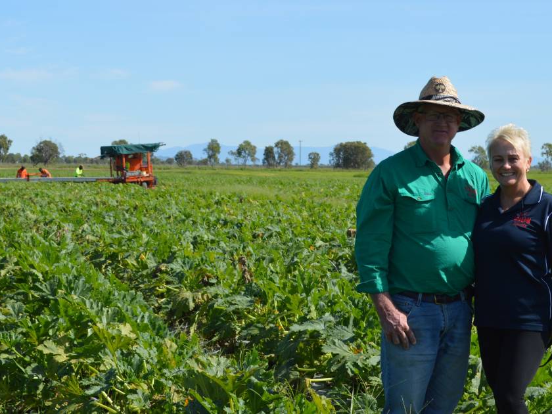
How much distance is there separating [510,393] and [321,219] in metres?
9.01

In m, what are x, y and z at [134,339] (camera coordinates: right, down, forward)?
(-0.98, 0.91, 4.05)

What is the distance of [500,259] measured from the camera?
285 cm

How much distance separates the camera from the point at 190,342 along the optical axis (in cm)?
424

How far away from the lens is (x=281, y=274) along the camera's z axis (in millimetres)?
6305

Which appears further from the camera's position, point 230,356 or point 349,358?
point 230,356

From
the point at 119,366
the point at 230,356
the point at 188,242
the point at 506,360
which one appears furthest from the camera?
the point at 188,242

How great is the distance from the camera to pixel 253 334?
16.9 ft

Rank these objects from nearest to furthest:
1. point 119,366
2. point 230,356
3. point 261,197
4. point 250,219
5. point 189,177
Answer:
point 119,366 < point 230,356 < point 250,219 < point 261,197 < point 189,177

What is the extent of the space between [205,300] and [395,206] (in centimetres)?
362

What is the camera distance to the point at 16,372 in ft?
15.2

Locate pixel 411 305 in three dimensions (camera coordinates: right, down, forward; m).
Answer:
(0.66, 0.48, 2.88)

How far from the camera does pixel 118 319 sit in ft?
14.9

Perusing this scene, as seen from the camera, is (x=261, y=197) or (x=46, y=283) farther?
(x=261, y=197)

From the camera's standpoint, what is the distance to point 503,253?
2843 mm

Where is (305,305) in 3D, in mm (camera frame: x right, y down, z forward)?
(254, 840, 4986)

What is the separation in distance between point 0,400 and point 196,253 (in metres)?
2.87

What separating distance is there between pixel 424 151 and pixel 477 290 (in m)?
0.76

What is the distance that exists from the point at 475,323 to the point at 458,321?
0.10 metres

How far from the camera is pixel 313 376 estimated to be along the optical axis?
458cm

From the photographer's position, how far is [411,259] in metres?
2.87

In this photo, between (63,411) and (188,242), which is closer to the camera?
(63,411)

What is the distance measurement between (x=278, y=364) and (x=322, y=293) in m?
0.78
